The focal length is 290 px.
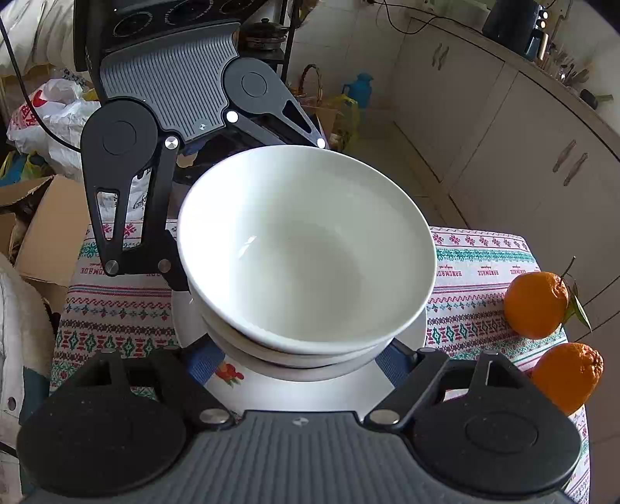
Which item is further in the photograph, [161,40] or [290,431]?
[161,40]

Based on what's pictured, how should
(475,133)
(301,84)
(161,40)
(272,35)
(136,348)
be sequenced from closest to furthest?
(161,40) → (136,348) → (475,133) → (272,35) → (301,84)

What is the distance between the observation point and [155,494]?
0.031m

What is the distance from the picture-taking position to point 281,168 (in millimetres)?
139

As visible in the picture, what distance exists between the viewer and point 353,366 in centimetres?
10.3

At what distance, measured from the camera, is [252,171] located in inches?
5.25

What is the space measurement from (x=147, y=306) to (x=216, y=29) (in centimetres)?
20.8

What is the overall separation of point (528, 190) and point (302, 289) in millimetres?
1034

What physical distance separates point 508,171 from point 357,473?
1153 millimetres

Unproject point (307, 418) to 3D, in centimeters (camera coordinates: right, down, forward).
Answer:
(0.2, 3.3, 5.7)

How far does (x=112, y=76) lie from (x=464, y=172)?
1.285 metres

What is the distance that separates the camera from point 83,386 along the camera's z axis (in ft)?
0.197

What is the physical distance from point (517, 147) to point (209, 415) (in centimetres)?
115.7

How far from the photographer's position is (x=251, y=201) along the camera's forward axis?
14.1cm

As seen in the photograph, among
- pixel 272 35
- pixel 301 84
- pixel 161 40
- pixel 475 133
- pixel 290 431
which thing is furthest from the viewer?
pixel 301 84

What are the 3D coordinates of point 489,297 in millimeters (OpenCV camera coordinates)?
(222, 36, 284)

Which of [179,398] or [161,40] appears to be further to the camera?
[161,40]

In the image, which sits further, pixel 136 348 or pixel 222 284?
pixel 136 348

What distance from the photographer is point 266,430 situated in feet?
0.172

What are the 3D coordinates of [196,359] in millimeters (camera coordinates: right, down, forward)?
(-40, 36, 103)

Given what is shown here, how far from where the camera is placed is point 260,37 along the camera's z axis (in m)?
1.028

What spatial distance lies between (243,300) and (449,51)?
4.843ft

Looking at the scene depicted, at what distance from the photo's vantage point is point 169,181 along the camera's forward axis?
13.1cm
